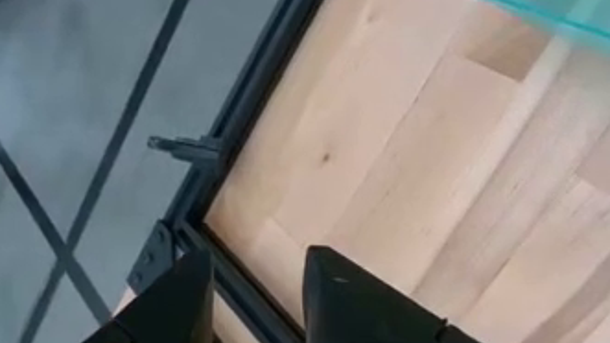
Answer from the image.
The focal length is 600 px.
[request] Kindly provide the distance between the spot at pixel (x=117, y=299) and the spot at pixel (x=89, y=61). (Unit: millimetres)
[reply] 915
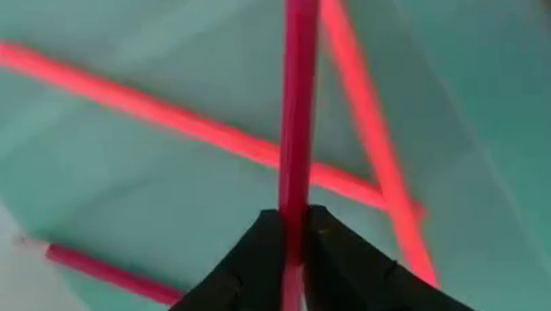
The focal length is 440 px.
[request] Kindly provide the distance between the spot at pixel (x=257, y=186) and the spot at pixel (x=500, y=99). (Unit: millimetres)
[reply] 90
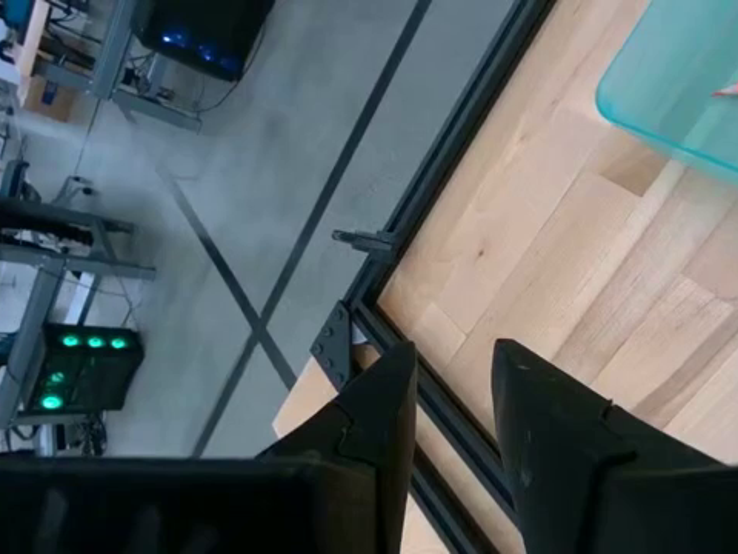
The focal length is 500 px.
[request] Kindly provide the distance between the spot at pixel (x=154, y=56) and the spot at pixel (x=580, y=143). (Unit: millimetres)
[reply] 2999
